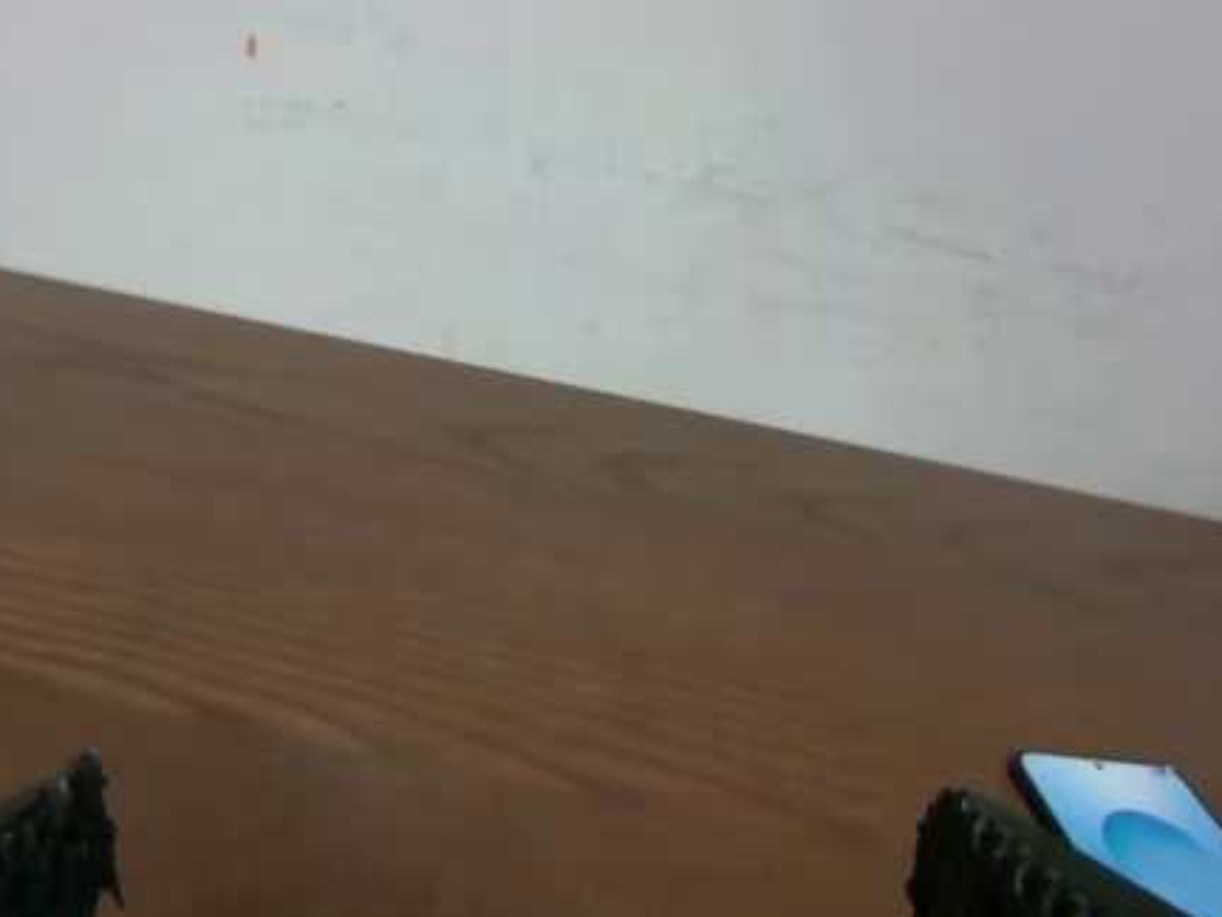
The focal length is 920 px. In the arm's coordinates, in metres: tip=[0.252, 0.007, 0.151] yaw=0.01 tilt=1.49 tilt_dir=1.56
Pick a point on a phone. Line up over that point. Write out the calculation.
Phone: pixel (1115, 805)
Going straight down, the gripper lands: below the picture
Error right in the picture ≈ 0.272 m
Error up in the picture ≈ 0.182 m
Picture right, in the arm's axes = (cos(yaw), sin(yaw)) = (cos(0.01), sin(0.01)) = (1.000, 0.010)
Picture up, in the arm's axes = (-sin(yaw), cos(yaw)) = (-0.010, 1.000)
Move = error right * picture right + error up * picture up = 0.272 * (1.000, 0.010) + 0.182 * (-0.010, 1.000) = (0.270, 0.185) m
New position = tip + move = (0.252, 0.007) + (0.270, 0.185) = (0.522, 0.192) m
Length of the move = sqrt(0.270^2 + 0.185^2) = 0.327 m
Lined up to begin with (within 0.02 m)? 0.327 >= 0.02, so no
